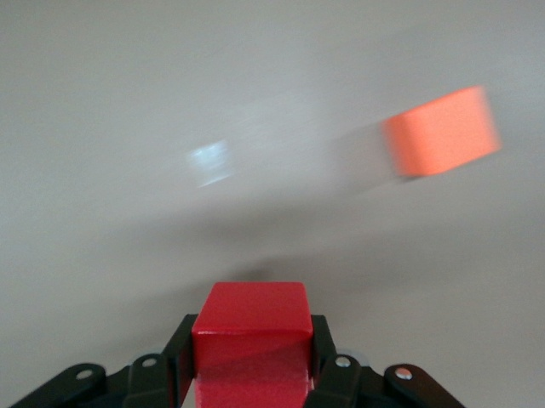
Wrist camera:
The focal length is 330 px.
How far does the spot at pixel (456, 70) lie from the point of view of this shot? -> 10.4 in
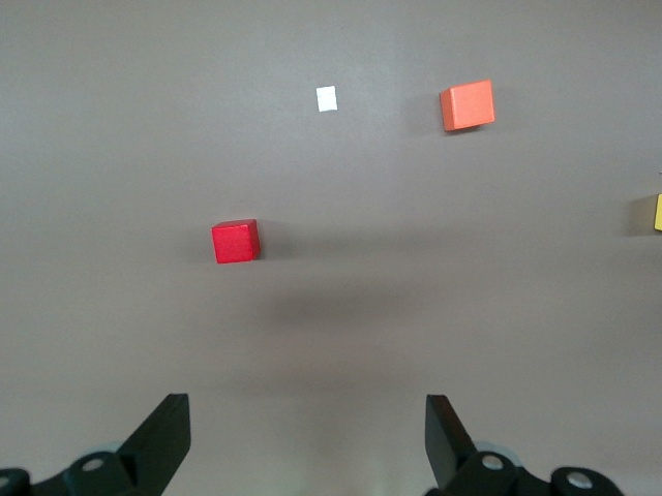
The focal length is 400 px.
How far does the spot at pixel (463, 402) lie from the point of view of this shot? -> 24.6 in
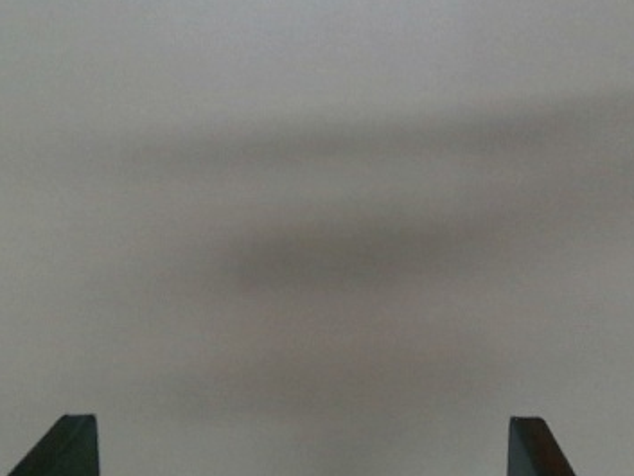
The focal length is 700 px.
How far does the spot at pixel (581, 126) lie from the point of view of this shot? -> 21.1 in
